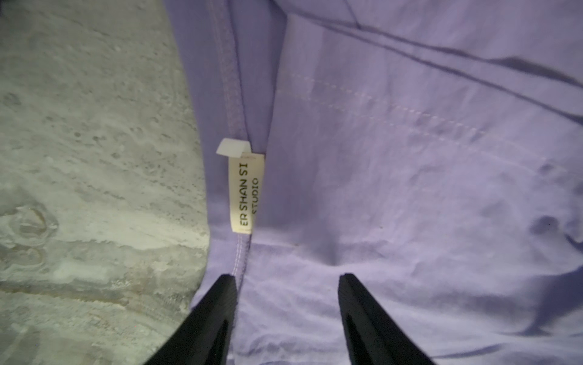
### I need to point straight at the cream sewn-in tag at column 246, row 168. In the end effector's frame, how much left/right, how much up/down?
1.9cm left / 4.6cm up.

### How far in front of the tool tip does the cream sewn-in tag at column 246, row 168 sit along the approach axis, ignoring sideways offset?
2.4cm.

